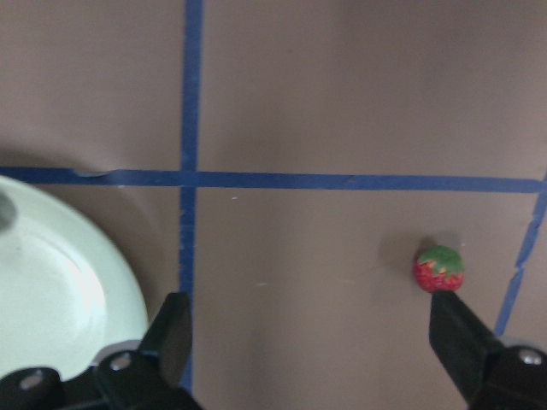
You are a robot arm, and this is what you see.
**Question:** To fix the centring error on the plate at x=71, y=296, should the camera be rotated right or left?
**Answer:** left

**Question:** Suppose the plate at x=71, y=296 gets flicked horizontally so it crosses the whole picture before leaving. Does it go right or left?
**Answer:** right

